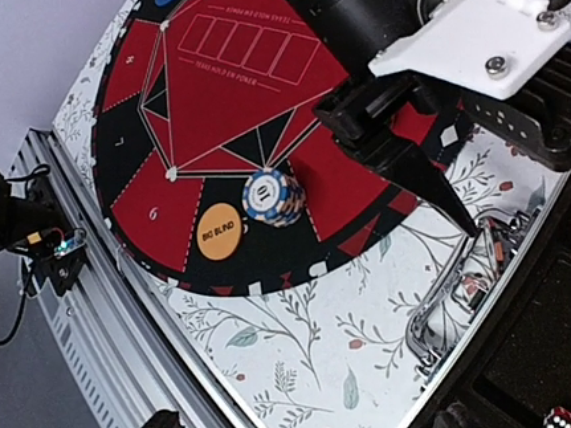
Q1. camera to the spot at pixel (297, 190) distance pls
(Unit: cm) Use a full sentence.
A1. The distance between the lens and the spot at pixel (297, 190) is 33.7 centimetres.

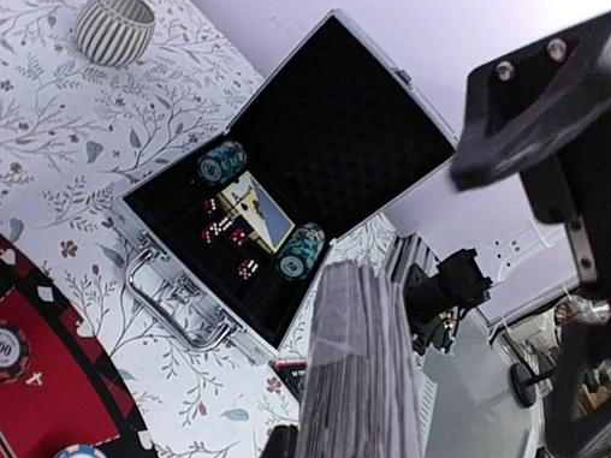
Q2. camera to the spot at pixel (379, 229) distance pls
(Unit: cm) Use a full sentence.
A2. The distance between the lens and the spot at pixel (379, 229) is 72.5 centimetres.

